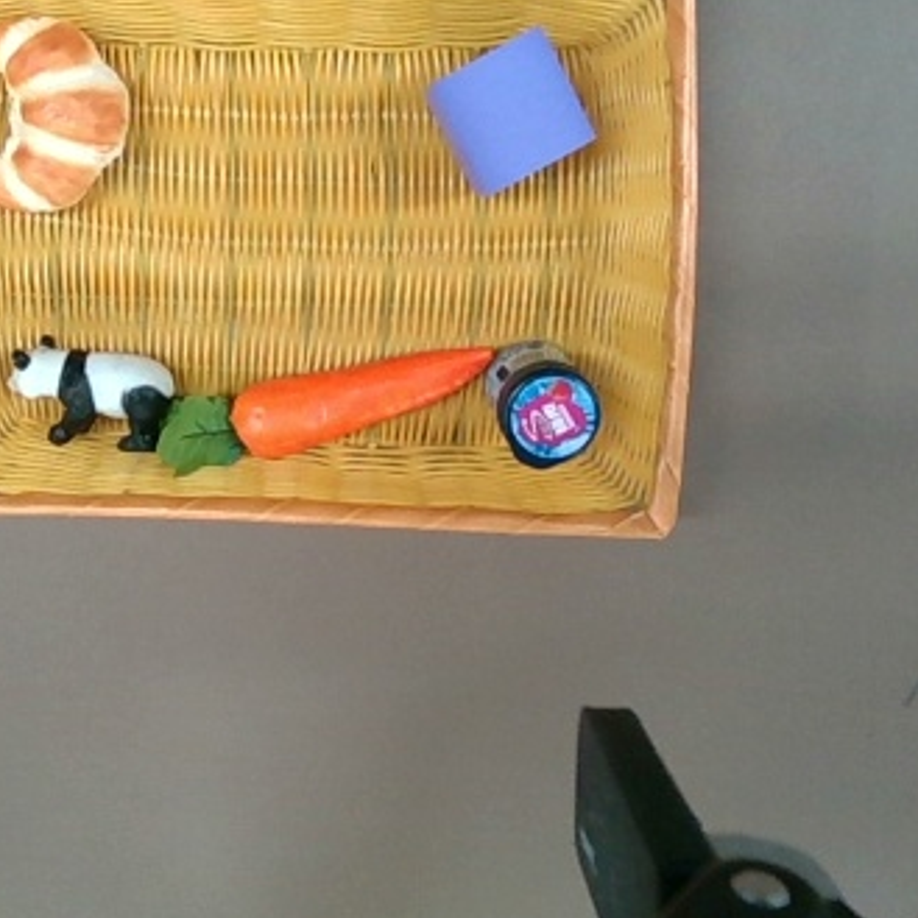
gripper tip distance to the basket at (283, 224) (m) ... 0.45
